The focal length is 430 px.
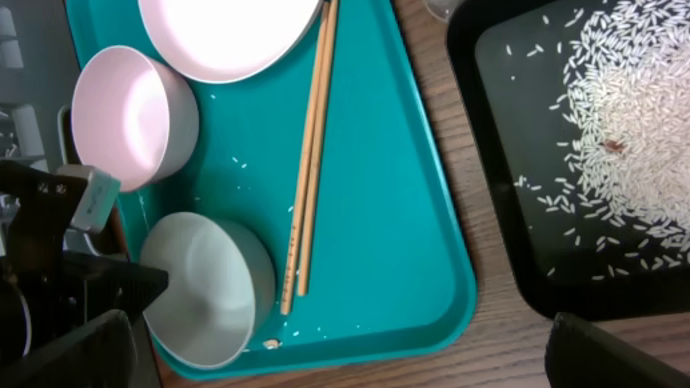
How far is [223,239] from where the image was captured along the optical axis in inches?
13.89

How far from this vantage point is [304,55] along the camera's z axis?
32.3cm

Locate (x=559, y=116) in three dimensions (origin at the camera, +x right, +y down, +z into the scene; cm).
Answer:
(12.9, -4.6, 25.9)

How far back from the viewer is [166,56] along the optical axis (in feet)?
1.174

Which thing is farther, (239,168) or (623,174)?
(239,168)

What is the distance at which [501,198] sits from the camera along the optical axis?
0.266 m

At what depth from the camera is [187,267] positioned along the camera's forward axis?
0.375 meters

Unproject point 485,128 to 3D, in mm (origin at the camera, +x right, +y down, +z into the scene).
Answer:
(88, -41, 271)

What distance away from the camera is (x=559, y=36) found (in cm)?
25.4

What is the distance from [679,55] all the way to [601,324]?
15.9 centimetres

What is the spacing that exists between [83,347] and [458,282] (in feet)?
0.821

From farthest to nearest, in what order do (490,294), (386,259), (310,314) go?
(310,314), (386,259), (490,294)

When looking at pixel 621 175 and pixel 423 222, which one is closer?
pixel 621 175

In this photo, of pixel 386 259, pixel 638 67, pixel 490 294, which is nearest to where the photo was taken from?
pixel 638 67

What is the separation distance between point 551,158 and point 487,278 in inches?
3.45

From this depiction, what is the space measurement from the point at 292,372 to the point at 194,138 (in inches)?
8.44

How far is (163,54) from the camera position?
1.177ft

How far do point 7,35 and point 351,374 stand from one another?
0.427 meters

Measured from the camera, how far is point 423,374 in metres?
0.317

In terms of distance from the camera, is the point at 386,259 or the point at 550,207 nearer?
the point at 550,207

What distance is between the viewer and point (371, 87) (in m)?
0.305

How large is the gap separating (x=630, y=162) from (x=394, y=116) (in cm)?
14.3

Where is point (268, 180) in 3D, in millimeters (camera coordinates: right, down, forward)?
(-61, -11, 348)
